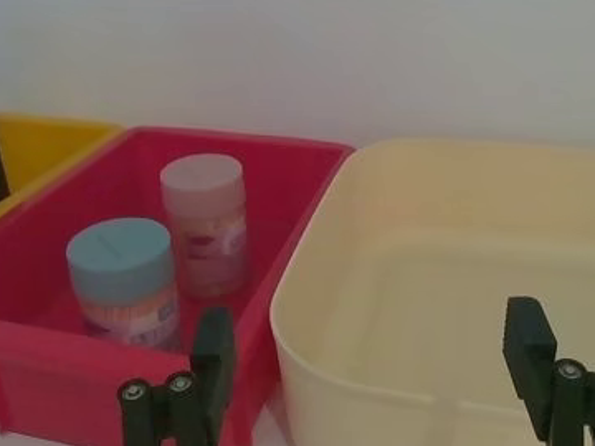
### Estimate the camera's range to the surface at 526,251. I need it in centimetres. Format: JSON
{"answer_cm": 45.2}

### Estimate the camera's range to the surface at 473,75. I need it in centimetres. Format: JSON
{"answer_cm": 47.6}

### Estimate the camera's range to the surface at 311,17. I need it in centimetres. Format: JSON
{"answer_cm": 49.3}

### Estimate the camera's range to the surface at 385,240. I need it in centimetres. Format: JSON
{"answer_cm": 46.4}

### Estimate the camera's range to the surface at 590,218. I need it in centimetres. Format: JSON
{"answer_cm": 43.9}

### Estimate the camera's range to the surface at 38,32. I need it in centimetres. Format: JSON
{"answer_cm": 56.7}

